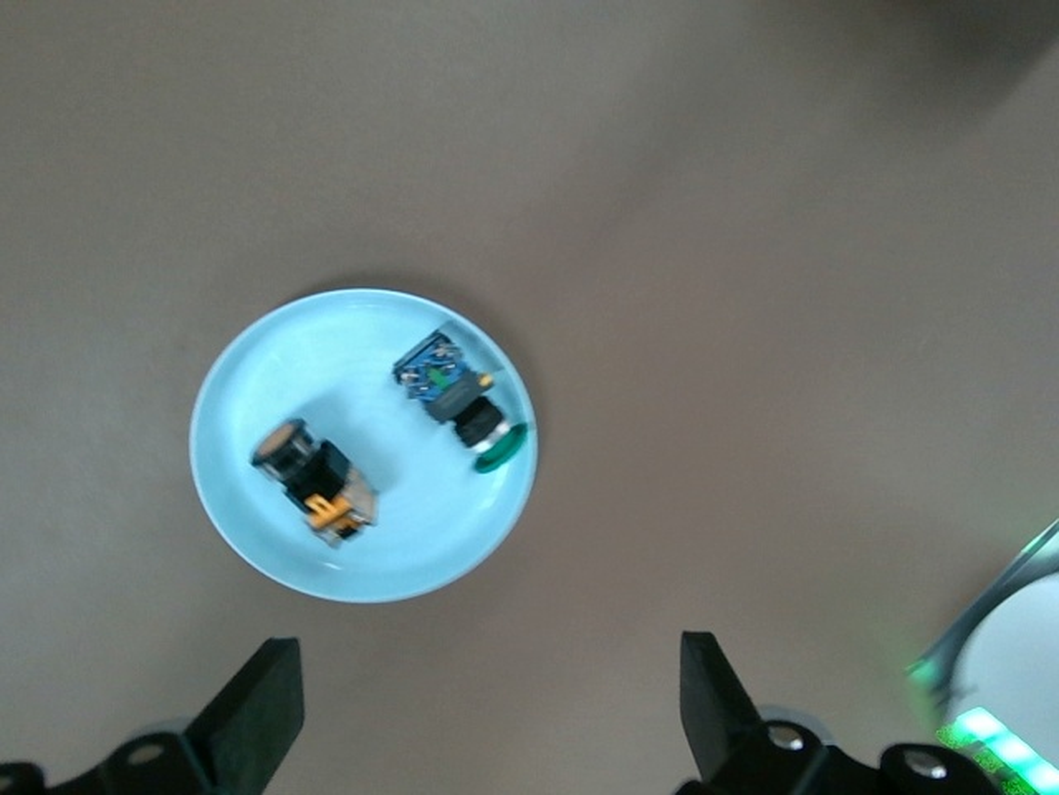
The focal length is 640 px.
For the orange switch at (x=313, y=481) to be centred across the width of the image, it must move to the right.
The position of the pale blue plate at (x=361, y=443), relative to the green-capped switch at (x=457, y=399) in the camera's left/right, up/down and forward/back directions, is 58 mm left, 24 mm down and 26 mm forward.
